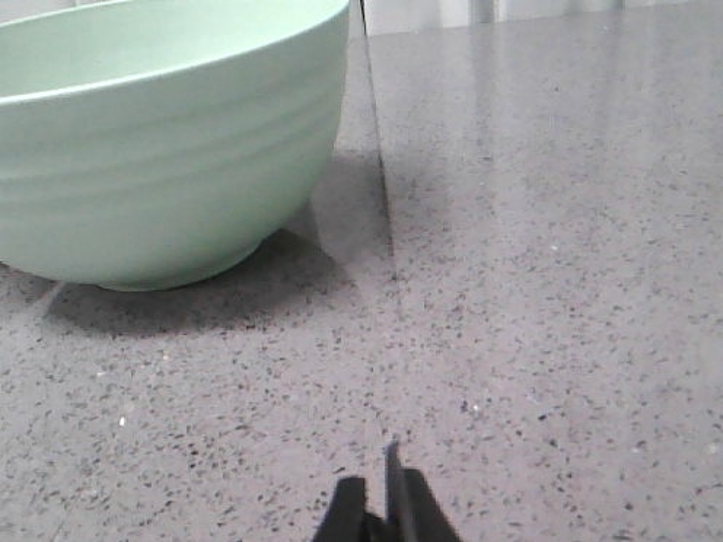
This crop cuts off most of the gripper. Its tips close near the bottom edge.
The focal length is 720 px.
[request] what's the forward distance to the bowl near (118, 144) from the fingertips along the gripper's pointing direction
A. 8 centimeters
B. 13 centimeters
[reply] B.
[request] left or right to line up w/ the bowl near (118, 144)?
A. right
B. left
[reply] B.
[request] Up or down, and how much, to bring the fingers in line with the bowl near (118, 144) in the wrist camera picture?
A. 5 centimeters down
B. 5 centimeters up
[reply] B.
